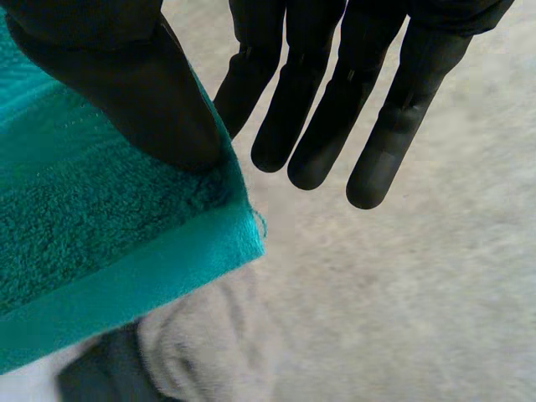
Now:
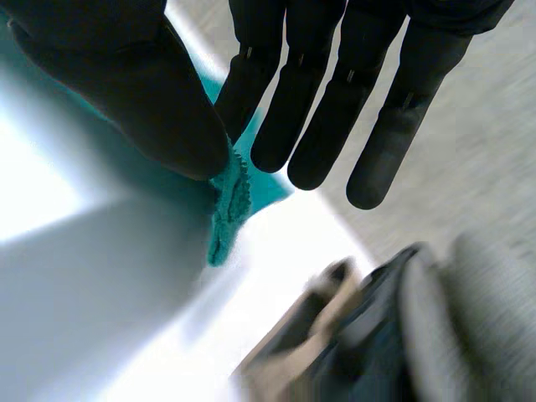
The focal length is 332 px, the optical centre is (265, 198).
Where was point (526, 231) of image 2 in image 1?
[331, 253]
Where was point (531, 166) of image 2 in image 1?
[334, 210]
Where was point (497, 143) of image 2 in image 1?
[315, 192]
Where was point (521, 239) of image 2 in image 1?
[328, 258]
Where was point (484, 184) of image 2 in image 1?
[307, 219]
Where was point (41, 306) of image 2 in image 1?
out of view
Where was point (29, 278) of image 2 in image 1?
out of view
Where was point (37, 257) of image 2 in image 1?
out of view
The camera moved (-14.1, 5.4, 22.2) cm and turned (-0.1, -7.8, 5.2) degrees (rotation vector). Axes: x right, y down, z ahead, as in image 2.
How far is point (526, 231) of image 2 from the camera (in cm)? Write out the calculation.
In image 1: (331, 253)
Lens distortion: small
Without the rotation = (331, 253) rotated by (0.1, 7.8, -5.2) degrees = (384, 246)
Parallax in x = 384 − 526 = -142 px
Pixels from centre = 384 − 265 = 119 px
Depth = (focal length × move right − pixels from centre × move ahead) / parallax = (332 × (-14.1) − 119 × 22.2) / (-142) = (-4681.2 − 2641.8) / (-142) = -7323 / (-142) = 51.6 cm
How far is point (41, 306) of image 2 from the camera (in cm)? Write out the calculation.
In image 1: out of view, so can't triangulate
Estimated depth ≈ 15.7 cm
